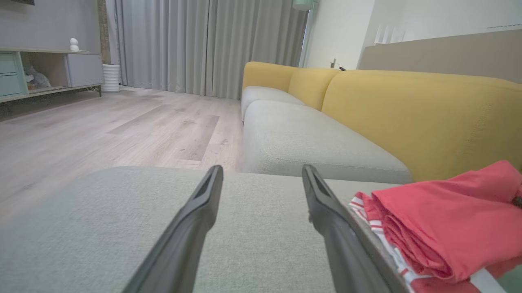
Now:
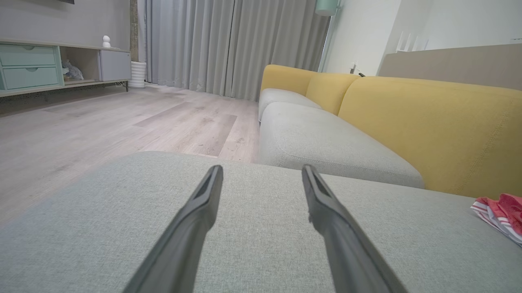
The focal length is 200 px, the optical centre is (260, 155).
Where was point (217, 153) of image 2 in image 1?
[200, 157]
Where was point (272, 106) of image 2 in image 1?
[255, 105]
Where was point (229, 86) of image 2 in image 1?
[210, 86]
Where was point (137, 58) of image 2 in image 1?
[109, 61]
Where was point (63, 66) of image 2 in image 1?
[27, 74]
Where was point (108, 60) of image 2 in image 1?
[77, 64]
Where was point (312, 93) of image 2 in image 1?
[295, 90]
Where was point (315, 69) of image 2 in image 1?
[296, 64]
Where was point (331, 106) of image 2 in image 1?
[314, 101]
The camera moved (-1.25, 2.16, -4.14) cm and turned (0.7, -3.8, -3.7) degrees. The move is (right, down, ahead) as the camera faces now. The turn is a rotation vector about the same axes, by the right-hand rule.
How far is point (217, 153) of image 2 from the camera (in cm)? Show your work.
In image 1: (200, 157)
Lens distortion: small
With the camera's turn undone = (200, 157) rotated by (-0.7, 3.8, 3.7) degrees = (214, 156)
Shift in x = 214 - 217 = -3 px, too small to triangulate
Estimated depth ≈ 133.0 cm
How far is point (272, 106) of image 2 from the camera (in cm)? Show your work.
In image 1: (255, 105)
Lens distortion: small
With the camera's turn undone = (255, 105) rotated by (-0.7, 3.8, 3.7) degrees = (271, 108)
Shift in y = 108 - 106 = 2 px, too small to triangulate
Estimated depth ≈ 140.9 cm
